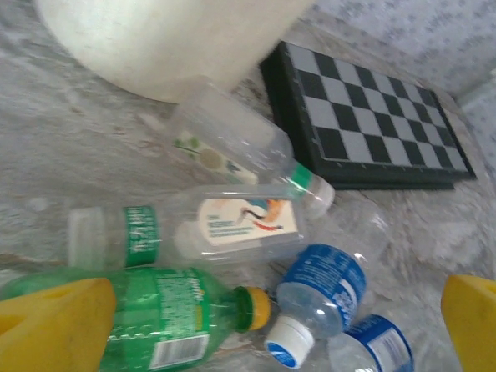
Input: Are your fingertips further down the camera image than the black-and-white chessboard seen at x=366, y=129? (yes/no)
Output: Yes.
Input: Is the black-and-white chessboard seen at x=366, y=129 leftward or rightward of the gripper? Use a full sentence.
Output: To reach the black-and-white chessboard seen at x=366, y=129, the hand has to go right.
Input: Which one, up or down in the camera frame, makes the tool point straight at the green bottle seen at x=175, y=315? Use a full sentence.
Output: For the jaws to point directly at the green bottle seen at x=175, y=315, the camera frame direction is down.
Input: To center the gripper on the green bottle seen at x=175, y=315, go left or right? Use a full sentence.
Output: To center on the green bottle seen at x=175, y=315, the arm must translate left.
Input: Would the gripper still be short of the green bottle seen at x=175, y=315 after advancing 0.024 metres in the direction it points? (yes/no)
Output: yes
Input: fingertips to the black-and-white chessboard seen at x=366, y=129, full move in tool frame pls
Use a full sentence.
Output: In gripper coordinates, the offset from the fingertips to the black-and-white chessboard seen at x=366, y=129 is 0.113 metres right, 0.056 metres down and 0.323 metres forward.
